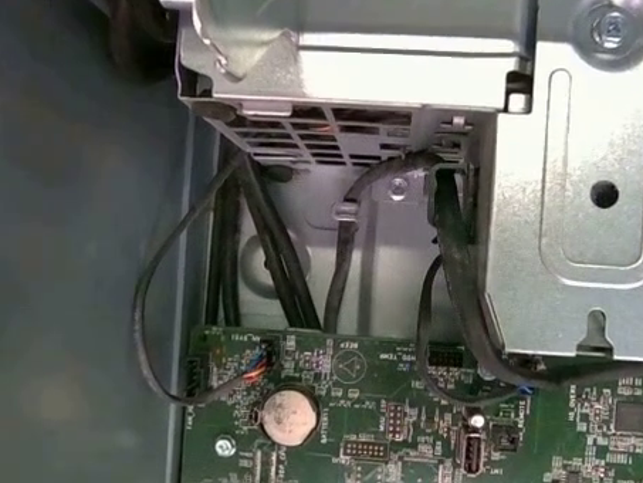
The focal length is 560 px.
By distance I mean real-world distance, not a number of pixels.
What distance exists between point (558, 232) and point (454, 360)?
0.089 m

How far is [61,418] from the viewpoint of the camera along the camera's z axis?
13.8 cm

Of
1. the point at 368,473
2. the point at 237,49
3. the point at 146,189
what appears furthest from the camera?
the point at 368,473

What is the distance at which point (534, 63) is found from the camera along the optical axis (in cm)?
12.2

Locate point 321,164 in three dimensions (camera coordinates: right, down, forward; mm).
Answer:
(0, -29, 211)

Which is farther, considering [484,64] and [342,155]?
[342,155]

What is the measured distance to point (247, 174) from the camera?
214mm

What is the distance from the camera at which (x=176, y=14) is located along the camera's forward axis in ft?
0.458

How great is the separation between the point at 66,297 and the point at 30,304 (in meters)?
0.014

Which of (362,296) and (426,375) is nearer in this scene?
(426,375)

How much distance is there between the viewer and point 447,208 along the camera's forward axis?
0.137 metres

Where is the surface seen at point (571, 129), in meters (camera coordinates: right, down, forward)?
(0.054, -0.024, 0.119)

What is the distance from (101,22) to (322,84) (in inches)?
2.44

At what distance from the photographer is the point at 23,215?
4.79 inches

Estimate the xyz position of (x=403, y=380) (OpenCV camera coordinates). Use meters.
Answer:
(0.030, 0.050, 0.201)

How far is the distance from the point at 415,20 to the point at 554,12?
0.100 feet

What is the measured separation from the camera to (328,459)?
20.3 cm

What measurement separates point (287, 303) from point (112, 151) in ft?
0.292

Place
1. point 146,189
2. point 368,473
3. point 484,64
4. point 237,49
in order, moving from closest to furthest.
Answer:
point 237,49 < point 484,64 < point 146,189 < point 368,473

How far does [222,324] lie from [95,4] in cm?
12.1

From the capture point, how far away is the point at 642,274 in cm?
11.6

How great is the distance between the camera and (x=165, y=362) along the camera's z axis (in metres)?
0.197

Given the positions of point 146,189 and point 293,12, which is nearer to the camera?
point 293,12
